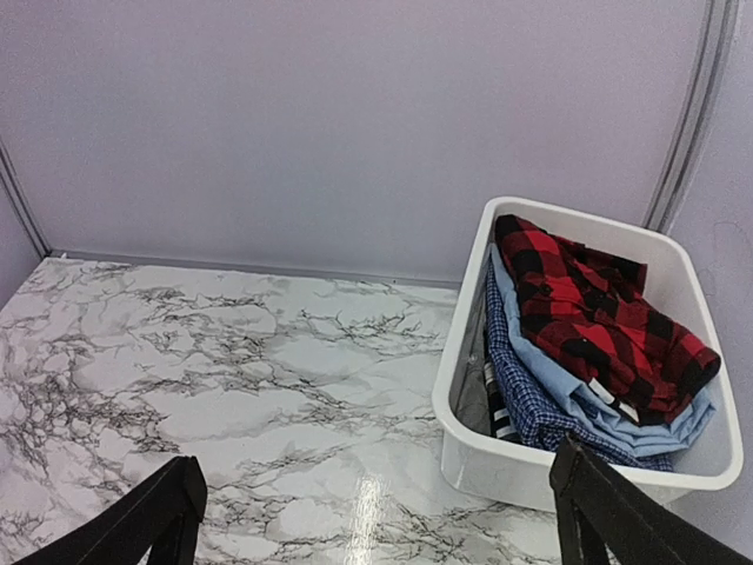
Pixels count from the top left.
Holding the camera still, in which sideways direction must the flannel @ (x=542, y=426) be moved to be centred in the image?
left

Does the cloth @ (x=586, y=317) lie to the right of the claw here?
yep

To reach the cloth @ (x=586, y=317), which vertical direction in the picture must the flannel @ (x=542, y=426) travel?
up

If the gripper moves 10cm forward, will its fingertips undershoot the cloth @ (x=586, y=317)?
yep

